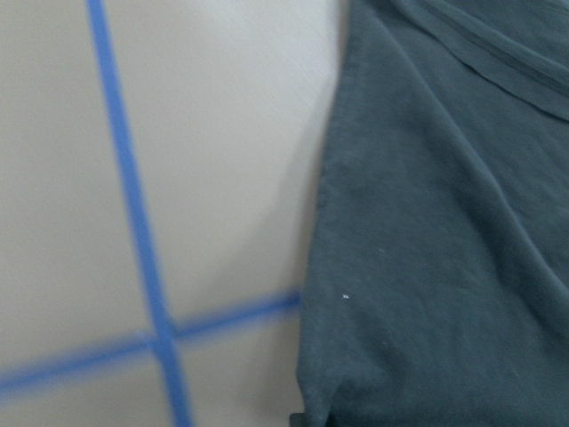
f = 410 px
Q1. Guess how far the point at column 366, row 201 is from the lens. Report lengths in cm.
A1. 24.9

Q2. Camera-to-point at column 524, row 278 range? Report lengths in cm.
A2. 24.6

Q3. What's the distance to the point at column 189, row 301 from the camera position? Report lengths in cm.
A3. 21.5

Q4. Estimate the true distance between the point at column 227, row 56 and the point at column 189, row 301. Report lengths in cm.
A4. 15.3

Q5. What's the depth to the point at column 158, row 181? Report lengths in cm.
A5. 22.8

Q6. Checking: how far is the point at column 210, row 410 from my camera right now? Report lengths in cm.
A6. 19.7

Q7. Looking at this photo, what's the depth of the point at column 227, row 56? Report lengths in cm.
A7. 26.1

